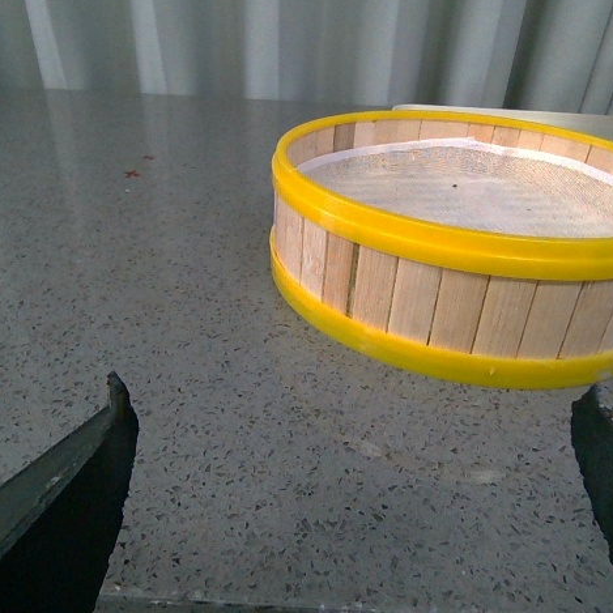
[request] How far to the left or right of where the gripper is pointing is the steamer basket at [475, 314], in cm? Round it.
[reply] Right by 6 cm.
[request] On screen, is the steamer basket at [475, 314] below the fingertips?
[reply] No.
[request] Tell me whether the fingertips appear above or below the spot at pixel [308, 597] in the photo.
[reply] Above.
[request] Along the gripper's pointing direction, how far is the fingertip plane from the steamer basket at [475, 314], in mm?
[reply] 97 mm.
